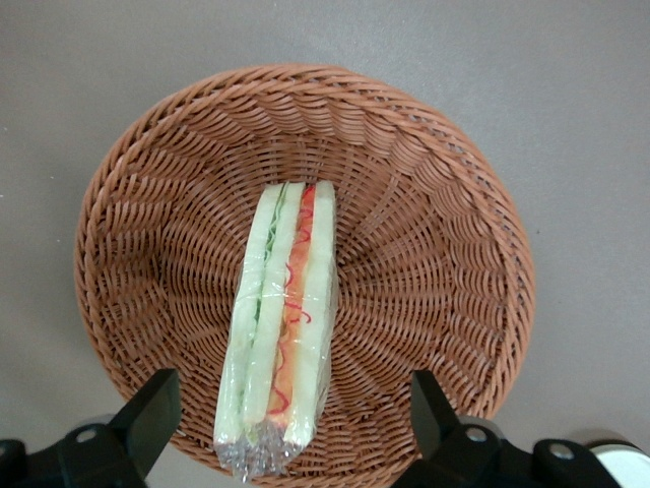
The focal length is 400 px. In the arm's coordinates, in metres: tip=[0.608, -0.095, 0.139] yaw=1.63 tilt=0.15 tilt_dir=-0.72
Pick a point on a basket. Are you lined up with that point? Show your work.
Basket: pixel (437, 255)
Going straight down, the gripper lands at: (312, 328)
Gap right in the image ≈ 0.075 m
Gap up in the image ≈ 0.017 m
Image right, in the arm's axes = (cos(yaw), sin(yaw)) = (cos(1.63), sin(1.63)) = (-0.059, 0.998)
Image up, in the arm's axes = (-sin(yaw), cos(yaw)) = (-0.998, -0.059)
Move = gap right × image right + gap up × image up = 0.075 × (-0.059, 0.998) + 0.017 × (-0.998, -0.059) = (-0.021, 0.074) m
Goal = tip + move = (0.608, -0.095) + (-0.021, 0.074) = (0.587, -0.021) m
Length of the move = √((-0.021)² + 0.074²) = 0.077 m
Lined up (within 0.02 m)? 0.077 ≥ 0.02, so no
